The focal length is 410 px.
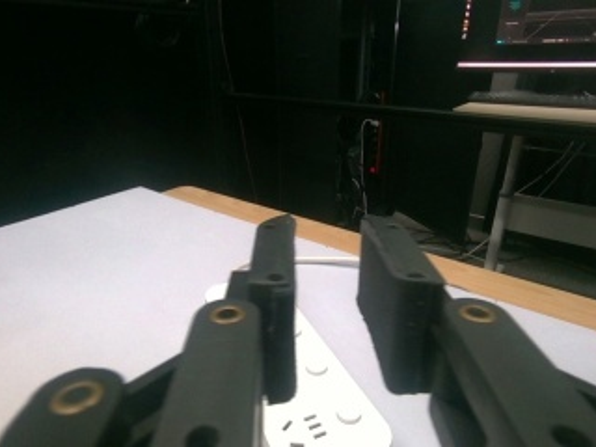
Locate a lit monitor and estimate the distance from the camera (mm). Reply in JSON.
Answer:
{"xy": [580, 25], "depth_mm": 1264}

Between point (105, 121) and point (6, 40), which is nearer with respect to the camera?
point (6, 40)

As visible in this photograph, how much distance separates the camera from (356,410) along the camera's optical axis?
0.238 meters

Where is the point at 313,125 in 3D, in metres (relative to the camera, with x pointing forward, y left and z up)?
(1.714, -0.066, 0.413)

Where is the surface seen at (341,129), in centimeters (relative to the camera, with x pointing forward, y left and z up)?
(189.0, -20.2, 43.7)

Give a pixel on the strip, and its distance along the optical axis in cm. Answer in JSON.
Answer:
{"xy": [326, 416], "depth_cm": 23.7}

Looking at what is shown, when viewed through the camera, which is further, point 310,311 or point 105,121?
point 105,121

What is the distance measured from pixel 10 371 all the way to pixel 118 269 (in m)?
0.165

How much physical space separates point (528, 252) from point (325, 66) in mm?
1273

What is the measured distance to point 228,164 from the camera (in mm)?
1635

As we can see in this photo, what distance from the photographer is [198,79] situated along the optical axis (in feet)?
4.836

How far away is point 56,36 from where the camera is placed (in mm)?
1042

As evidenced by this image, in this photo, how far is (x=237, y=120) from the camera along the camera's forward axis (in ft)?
5.432

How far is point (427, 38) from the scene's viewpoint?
6.237 feet

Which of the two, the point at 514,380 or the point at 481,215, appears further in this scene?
the point at 481,215

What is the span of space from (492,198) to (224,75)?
140.0cm

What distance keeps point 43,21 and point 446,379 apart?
128.0cm

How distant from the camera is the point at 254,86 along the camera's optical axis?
1.634 metres

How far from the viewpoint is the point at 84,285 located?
418mm
